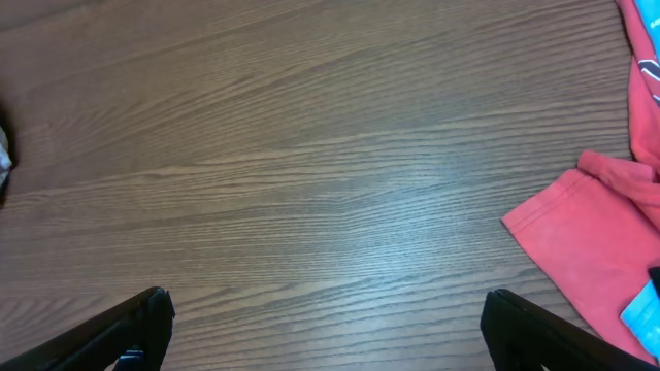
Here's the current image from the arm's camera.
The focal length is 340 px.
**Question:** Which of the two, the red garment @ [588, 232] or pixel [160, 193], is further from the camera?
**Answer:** Pixel [160, 193]

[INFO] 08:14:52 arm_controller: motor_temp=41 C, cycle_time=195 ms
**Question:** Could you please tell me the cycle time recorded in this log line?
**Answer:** The recorded cycle time is 195 ms.

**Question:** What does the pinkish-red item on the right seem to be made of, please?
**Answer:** It seems to be made of soft fabric.

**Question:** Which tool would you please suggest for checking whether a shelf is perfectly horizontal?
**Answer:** A spirit level.

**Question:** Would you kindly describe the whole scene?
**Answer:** The camera looks down at a brown surface with a wood-grain pattern, which is mostly empty. A pinkish-red cloth with some bright blue parts lies along the right side, and part of a dark and pale object shows at the left edge. Two dark gripper fingers reach in from the bottom corners.

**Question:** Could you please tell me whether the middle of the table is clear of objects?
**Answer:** Yes, it's clear.

